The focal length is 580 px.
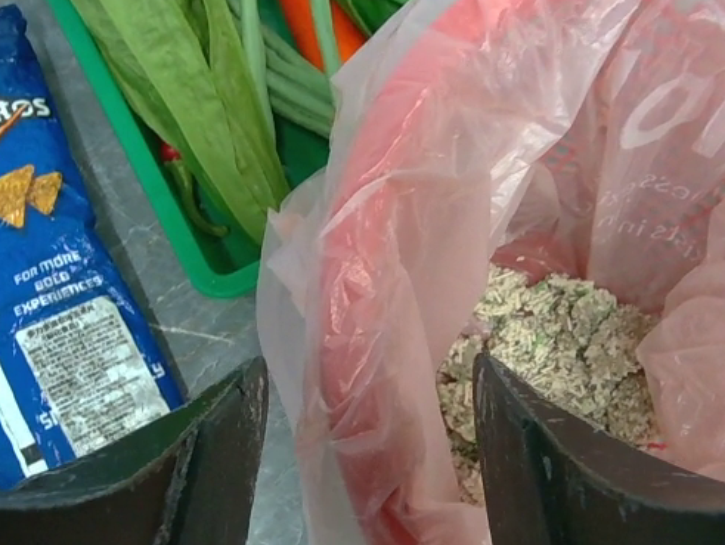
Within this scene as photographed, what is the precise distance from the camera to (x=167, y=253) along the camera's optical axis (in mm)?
354

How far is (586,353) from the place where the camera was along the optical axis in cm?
34.8

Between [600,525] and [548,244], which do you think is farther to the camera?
[548,244]

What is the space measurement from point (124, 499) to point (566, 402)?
1.058 ft

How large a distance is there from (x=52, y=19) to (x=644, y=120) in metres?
0.361

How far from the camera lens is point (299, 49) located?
37.0 centimetres

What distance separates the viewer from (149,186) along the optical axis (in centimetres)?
30.0

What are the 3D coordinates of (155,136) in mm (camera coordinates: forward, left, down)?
(342, 120, -79)

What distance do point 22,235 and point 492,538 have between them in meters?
0.289

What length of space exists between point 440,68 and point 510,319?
0.233 meters

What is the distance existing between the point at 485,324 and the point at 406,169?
226 millimetres

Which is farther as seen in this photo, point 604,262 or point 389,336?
point 604,262

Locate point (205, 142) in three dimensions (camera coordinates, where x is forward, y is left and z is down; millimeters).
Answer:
(311, 83, -68)

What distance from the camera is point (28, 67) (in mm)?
342

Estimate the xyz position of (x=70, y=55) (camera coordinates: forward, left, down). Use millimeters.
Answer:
(376, 186, -138)

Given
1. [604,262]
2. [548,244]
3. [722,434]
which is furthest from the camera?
[548,244]

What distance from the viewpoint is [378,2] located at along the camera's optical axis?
0.329 metres

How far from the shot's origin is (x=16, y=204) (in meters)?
0.311

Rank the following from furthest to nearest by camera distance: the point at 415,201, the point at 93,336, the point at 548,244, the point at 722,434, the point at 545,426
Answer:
the point at 548,244 > the point at 93,336 > the point at 722,434 > the point at 415,201 > the point at 545,426

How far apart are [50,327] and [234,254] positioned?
0.350 feet

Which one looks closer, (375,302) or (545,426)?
(545,426)

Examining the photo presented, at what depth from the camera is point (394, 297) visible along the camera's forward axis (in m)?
0.148

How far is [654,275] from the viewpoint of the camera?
12.62 inches
